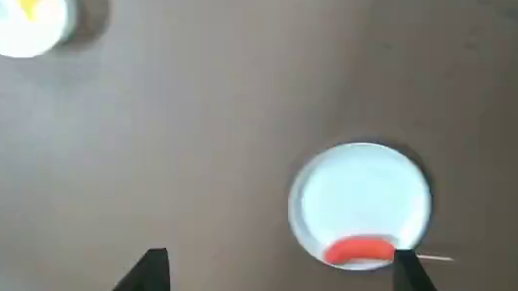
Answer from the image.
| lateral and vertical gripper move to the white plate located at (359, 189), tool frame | Right 8.1 centimetres, then down 8.1 centimetres. |
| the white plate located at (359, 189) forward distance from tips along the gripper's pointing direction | 35.3 centimetres. |
